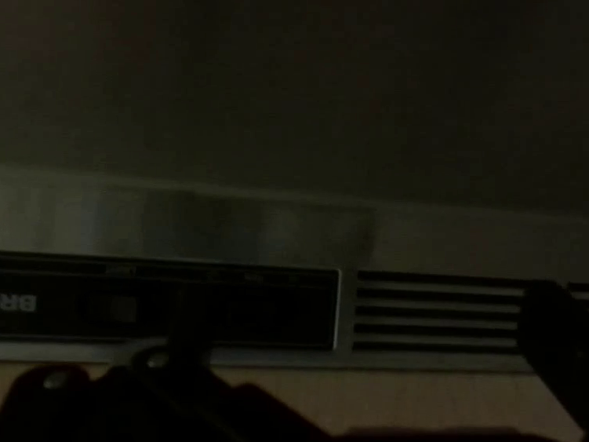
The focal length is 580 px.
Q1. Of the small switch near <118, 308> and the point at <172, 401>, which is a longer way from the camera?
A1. The small switch near <118, 308> lies farther out.

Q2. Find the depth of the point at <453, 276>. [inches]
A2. The point at <453, 276> sits about 8.7 inches away.

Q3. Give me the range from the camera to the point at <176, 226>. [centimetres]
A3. 19.3 centimetres from the camera.

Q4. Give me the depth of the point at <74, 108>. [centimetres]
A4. 17.6 centimetres.

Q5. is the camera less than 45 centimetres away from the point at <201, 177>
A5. yes

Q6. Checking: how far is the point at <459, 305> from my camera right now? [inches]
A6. The point at <459, 305> sits about 8.8 inches away.

